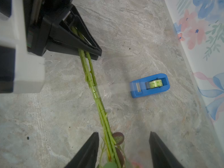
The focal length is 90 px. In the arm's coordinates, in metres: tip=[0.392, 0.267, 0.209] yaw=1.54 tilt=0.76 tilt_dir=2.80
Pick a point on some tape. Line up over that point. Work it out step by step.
Tape: at (155, 83)
Spot straight below the gripper: (107, 119)
Error right in the picture: about 0.126 m
Error up in the picture: about 0.096 m
Picture right, in the arm's axes = (cos(yaw), sin(yaw)) = (cos(1.54), sin(1.54)) = (0.031, 1.000)
Picture up, in the arm's axes = (-sin(yaw), cos(yaw)) = (-1.000, 0.031)
Move = error right * picture right + error up * picture up = 0.126 * (0.031, 1.000) + 0.096 * (-1.000, 0.031) = (-0.092, 0.129) m
New position = tip + move = (0.392, 0.267) + (-0.092, 0.129) = (0.300, 0.396) m
Distance to move = sqrt((-0.092)^2 + 0.129^2) = 0.158 m
Already lined up (within 0.02 m)? 0.158 >= 0.02, so no
